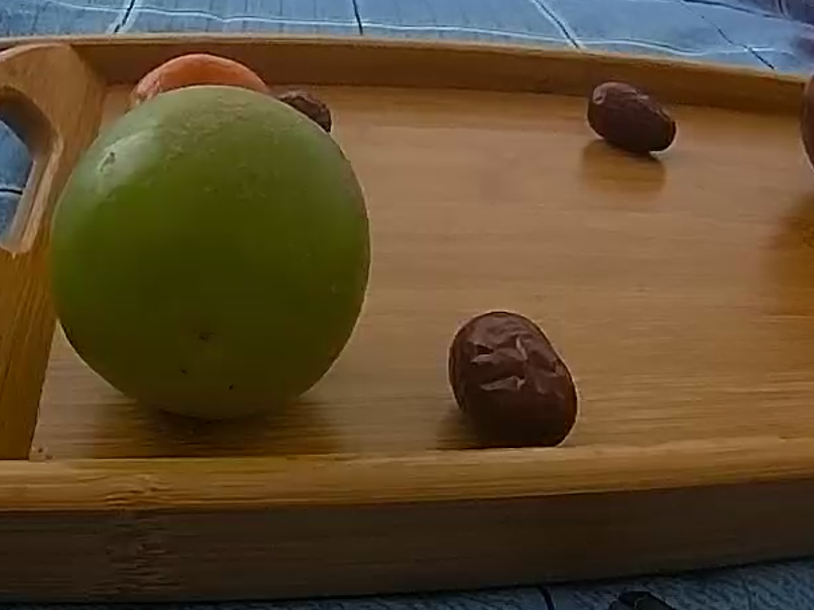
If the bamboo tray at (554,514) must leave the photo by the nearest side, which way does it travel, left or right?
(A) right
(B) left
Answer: A
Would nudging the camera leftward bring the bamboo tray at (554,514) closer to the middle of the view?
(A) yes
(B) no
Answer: B
